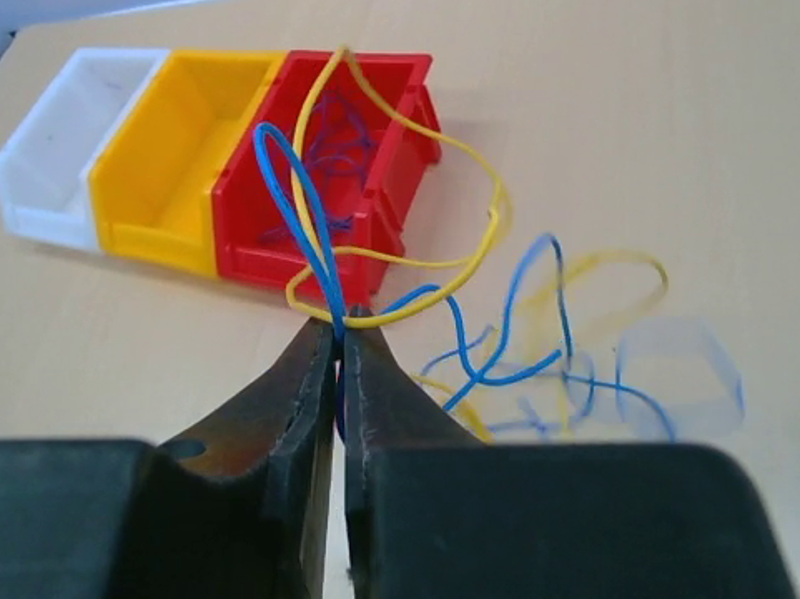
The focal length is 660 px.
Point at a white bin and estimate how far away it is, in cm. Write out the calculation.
Position in the image: (42, 165)
Edge pixels: (34, 239), (101, 49)
Size in pixels = √((101 - 34)² + (239 - 49)²) = 201 px
Real size ≈ 18.4 cm
Distance = focal length × real size / size in pixels = 660 × 18.4 / 201 = 60.4 cm
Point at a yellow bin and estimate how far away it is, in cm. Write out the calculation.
Position in the image: (153, 177)
Edge pixels: (141, 258), (207, 52)
Size in pixels = √((207 - 141)² + (258 - 52)²) = 216 px
Real size ≈ 18.0 cm
Distance = focal length × real size / size in pixels = 660 × 18.0 / 216 = 55.0 cm
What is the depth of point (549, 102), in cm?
50.7
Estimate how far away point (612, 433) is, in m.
0.364
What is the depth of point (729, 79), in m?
0.467
